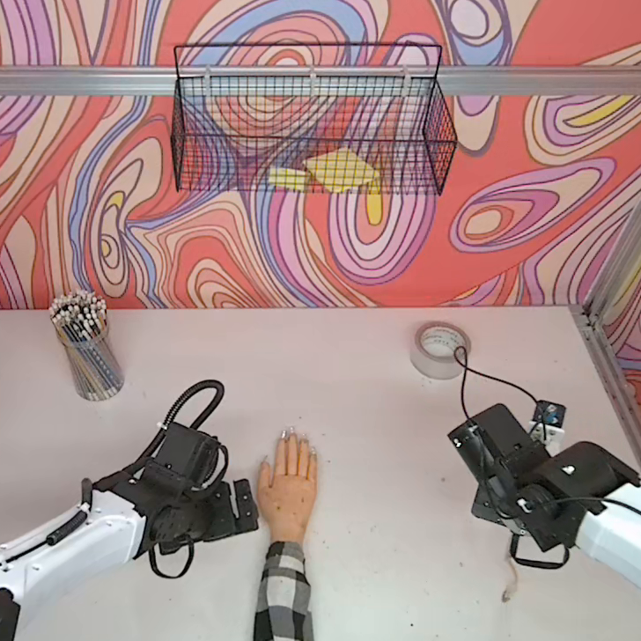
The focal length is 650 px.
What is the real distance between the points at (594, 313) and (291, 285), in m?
0.597
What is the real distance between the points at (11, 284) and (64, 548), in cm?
81.5
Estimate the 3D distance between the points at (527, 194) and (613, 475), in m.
0.678
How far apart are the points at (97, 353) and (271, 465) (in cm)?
32.7
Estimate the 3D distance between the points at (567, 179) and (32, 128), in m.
0.861
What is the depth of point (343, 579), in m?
0.911
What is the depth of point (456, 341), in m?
1.149
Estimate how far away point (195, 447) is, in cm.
70.5
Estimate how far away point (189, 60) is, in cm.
92.0
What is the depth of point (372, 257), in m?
1.190
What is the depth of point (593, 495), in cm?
53.2
